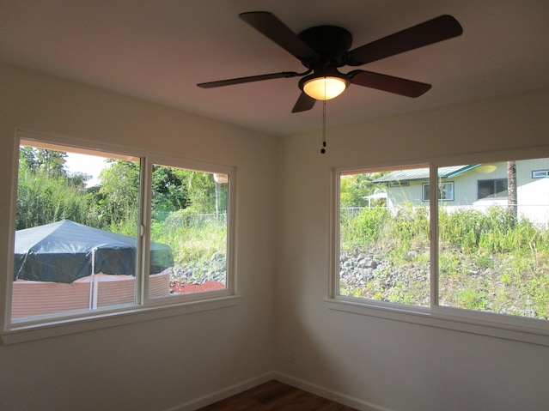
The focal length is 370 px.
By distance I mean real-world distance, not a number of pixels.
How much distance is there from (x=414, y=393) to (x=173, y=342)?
1971 mm

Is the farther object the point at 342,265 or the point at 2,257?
the point at 342,265

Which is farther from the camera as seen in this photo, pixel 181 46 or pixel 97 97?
pixel 97 97

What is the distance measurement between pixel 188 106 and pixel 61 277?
5.20 ft

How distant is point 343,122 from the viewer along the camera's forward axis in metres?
3.45

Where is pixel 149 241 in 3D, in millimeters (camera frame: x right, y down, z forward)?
(-1004, 291, 3014)

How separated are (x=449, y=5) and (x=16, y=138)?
99.9 inches

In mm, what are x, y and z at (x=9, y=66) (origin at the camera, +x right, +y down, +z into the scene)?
(-1640, -863, 2319)

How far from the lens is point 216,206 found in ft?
11.7

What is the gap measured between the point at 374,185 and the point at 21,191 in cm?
274

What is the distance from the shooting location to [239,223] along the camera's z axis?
367 cm

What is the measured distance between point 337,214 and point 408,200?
27.5 inches

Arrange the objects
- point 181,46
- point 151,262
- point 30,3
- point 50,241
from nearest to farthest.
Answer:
1. point 30,3
2. point 181,46
3. point 50,241
4. point 151,262

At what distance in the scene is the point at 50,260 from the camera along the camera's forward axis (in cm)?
252

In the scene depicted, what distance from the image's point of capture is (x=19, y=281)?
2390mm

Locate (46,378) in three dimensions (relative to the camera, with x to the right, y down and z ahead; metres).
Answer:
(-1.46, 1.11, 2.39)

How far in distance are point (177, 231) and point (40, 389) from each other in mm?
1428

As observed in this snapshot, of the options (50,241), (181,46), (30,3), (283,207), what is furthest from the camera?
(283,207)

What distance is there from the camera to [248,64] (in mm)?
2206

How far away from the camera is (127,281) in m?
2.89

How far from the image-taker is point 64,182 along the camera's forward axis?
2621 mm

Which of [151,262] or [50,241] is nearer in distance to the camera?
[50,241]

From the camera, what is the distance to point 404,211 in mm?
3200
